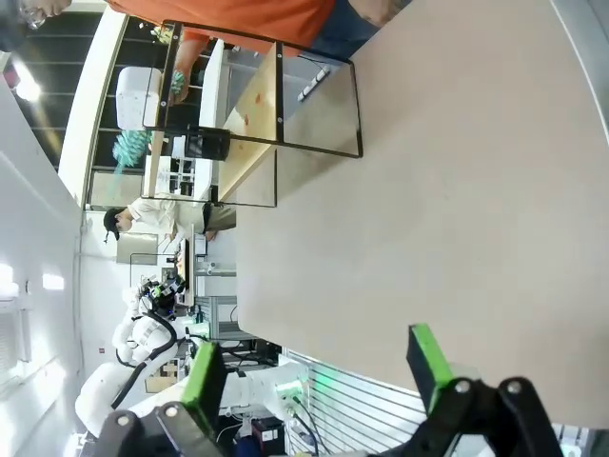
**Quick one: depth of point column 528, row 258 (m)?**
The distance from the camera to point column 528, row 258 is 0.302 m.

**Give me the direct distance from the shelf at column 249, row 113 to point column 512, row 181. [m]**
Taking depth into account, the shelf at column 249, row 113 and point column 512, row 181 are 0.494 m apart.

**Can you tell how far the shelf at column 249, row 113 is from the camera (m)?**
The range from the camera to the shelf at column 249, row 113 is 0.638 m.

